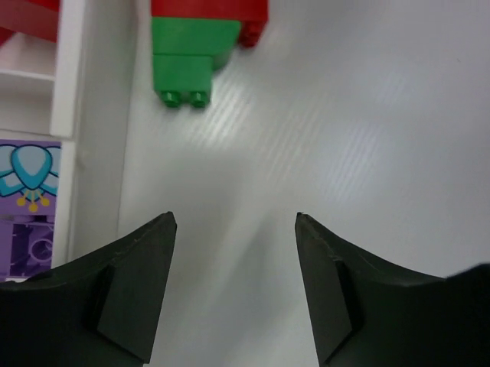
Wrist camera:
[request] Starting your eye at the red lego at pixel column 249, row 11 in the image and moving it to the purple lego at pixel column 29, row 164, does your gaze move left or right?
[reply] left
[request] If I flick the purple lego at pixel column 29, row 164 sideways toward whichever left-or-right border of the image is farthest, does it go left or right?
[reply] right
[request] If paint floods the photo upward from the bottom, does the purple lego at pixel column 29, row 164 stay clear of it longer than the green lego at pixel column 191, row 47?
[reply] no
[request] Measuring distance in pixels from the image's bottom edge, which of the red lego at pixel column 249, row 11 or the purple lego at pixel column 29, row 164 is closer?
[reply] the purple lego
